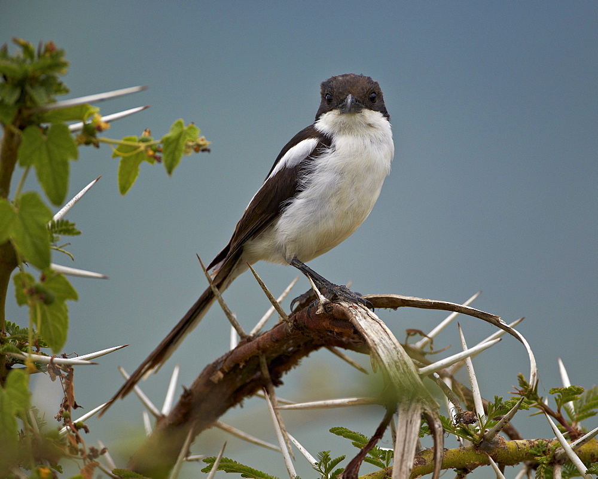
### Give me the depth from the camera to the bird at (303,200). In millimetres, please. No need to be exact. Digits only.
393

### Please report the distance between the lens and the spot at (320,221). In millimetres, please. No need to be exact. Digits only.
391

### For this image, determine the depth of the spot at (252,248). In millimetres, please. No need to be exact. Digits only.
419

